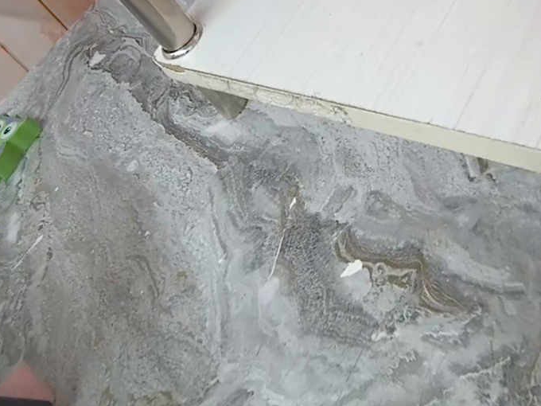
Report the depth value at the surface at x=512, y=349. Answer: 9.0 inches
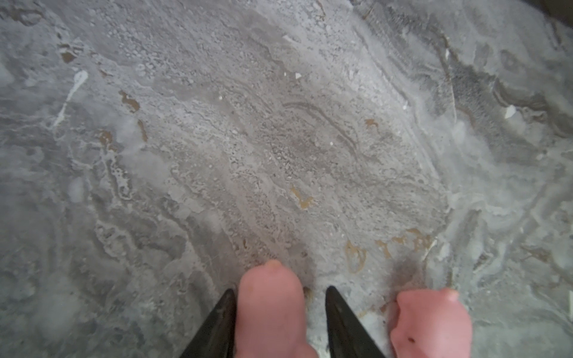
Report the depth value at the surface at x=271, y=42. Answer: 4.5 inches
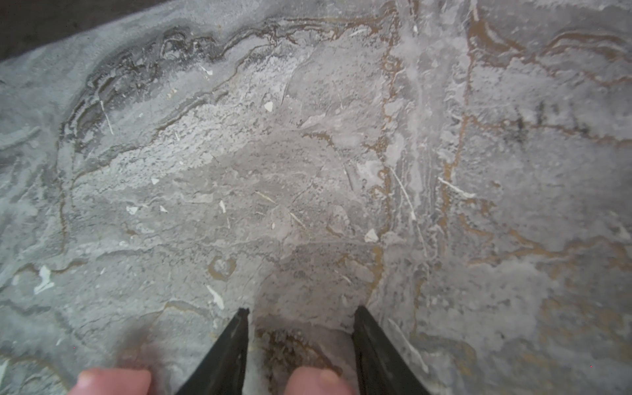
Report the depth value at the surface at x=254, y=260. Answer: 4.4 inches
